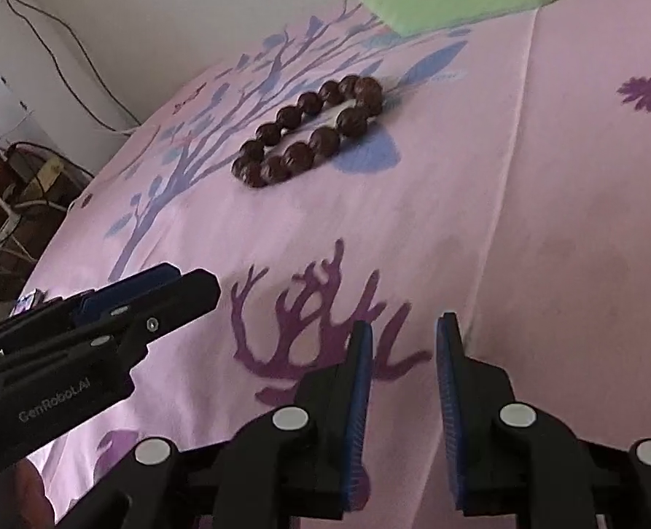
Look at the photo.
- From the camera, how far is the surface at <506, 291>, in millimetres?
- ~128 millimetres.
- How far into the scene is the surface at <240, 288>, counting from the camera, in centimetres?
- ~21.1 centimetres.
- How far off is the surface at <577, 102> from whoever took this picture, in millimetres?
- ~157 millimetres.
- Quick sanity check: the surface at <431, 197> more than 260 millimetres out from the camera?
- Nope.
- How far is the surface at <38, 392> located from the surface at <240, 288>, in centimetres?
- ~11.8 centimetres.
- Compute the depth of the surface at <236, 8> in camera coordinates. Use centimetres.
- ~52.1 centimetres.
